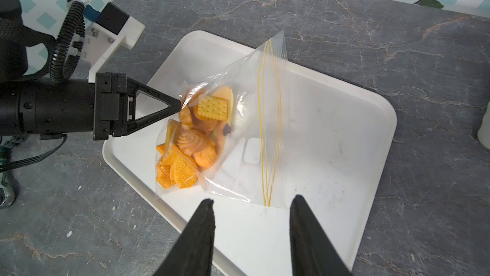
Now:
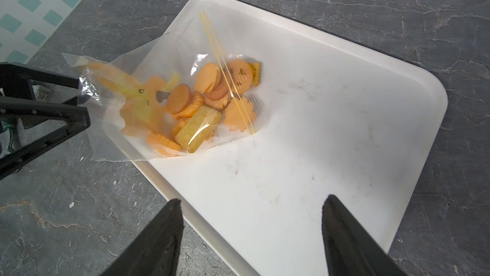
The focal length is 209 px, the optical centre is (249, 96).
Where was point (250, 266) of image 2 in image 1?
[245, 274]
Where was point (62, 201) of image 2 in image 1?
[59, 231]
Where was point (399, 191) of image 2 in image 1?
[365, 195]
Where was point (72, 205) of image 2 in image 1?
[69, 234]
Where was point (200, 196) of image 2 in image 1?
hidden
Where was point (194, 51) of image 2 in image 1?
[189, 84]
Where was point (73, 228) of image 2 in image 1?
[71, 257]
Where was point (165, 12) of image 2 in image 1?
[160, 48]
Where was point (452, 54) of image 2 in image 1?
[399, 81]
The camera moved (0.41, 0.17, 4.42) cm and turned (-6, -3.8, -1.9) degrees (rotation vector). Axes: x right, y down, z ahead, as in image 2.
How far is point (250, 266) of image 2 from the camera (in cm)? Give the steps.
In image 1: (245, 274)
Lens distortion: small, but non-square pixels can throw off triangulation
Depth by eye ~ 21.5 cm
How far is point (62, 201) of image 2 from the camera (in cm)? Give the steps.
In image 1: (59, 231)
Lens distortion: small, but non-square pixels can throw off triangulation
Depth by eye ~ 30.3 cm
